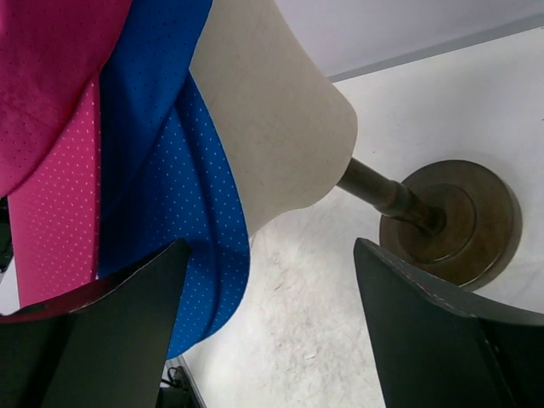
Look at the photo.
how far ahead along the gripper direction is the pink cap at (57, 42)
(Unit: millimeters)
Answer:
35 mm.
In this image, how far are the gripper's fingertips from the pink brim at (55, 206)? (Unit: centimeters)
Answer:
9.0 cm.
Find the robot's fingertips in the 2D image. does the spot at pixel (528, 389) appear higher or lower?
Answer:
Lower.
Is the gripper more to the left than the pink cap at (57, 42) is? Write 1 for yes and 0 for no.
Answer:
0
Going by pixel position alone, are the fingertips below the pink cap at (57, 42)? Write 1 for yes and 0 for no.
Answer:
1.
